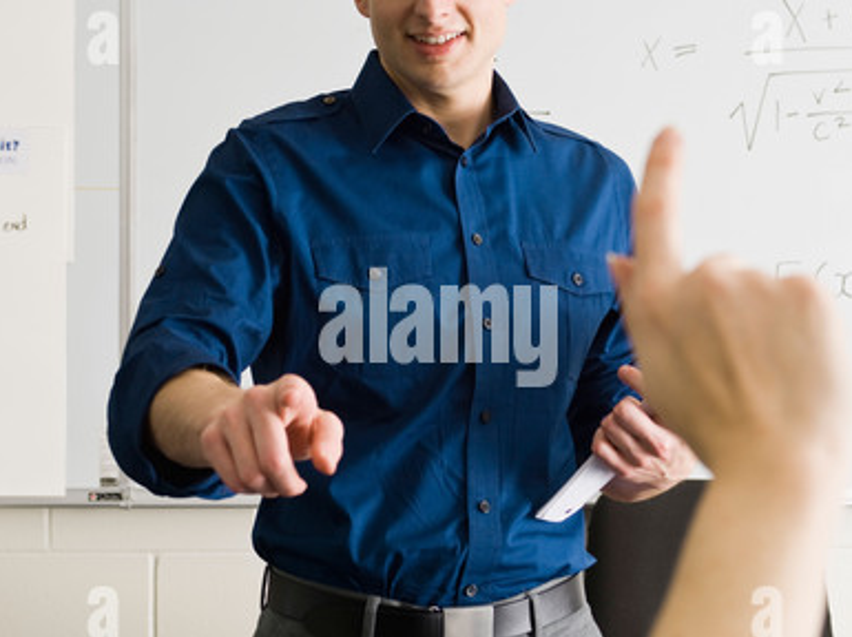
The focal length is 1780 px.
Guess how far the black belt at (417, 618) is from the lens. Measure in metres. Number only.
1.82
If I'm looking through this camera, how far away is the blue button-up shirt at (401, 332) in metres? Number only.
1.85
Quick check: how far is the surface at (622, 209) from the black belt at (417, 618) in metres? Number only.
0.54
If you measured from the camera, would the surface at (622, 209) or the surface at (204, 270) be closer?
surface at (204, 270)
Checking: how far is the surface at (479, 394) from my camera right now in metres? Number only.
1.86
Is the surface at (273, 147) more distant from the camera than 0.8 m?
Yes
